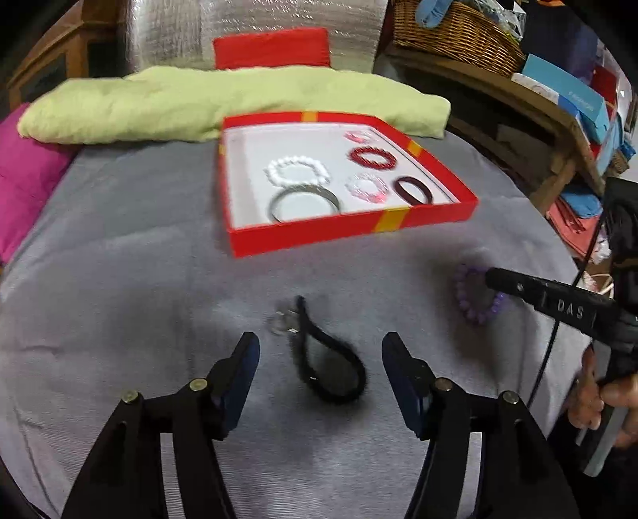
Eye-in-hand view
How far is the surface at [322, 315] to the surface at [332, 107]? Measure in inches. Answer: around 15 inches
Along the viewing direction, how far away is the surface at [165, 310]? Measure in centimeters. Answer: around 14 centimeters
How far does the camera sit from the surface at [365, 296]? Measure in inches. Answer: around 7 inches
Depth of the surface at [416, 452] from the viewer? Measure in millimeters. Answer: around 109 millimeters
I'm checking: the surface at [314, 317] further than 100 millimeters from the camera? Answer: yes
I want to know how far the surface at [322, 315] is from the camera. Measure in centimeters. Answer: around 16 centimeters
